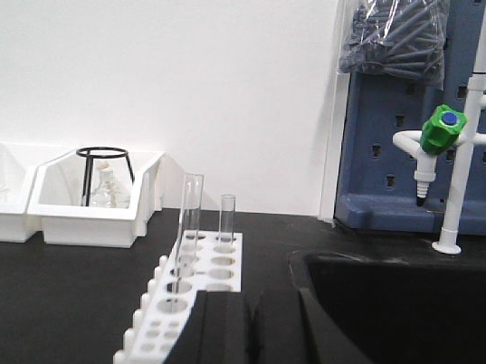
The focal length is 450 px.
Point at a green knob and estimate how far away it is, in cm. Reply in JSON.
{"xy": [443, 129], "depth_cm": 50.1}
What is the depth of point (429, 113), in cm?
81.9
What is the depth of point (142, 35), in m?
0.803
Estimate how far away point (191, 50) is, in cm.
81.1
